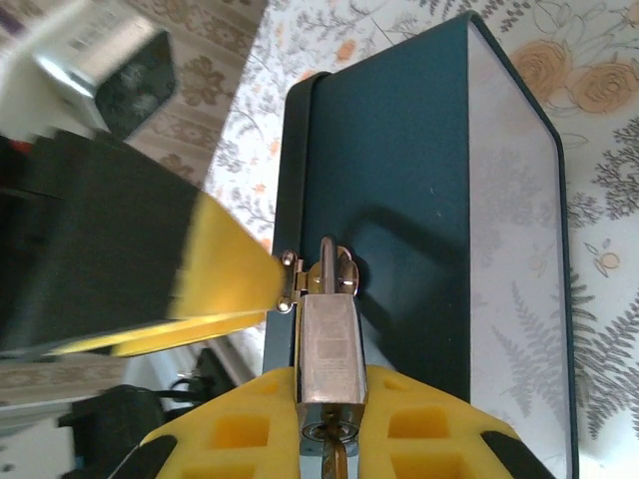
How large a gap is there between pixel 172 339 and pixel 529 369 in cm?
13.0

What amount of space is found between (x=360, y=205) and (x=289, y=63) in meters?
0.35

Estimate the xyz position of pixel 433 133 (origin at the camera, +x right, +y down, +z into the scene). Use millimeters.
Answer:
(32, -30, 111)

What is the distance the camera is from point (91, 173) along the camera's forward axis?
3.95 inches

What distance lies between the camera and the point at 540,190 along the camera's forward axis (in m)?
0.15

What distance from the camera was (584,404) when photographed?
0.19m

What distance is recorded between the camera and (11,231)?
0.10 m

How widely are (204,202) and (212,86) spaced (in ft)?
1.65

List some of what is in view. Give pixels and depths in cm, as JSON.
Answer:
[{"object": "dark blue box", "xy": [399, 200], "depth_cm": 11.4}, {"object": "key", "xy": [335, 461], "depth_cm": 7.6}, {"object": "padlock", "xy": [329, 344], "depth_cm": 7.8}]

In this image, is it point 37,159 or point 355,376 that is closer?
point 355,376

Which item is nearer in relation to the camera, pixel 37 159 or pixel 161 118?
pixel 37 159

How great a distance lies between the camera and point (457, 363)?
0.312 feet

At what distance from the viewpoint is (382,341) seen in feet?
0.35

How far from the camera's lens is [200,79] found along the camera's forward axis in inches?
21.15

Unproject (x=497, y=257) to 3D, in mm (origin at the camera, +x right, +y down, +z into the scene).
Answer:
(51, 5, 113)

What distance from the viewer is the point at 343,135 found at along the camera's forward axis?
0.438ft

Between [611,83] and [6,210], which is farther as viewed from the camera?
[611,83]

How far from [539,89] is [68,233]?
244 millimetres
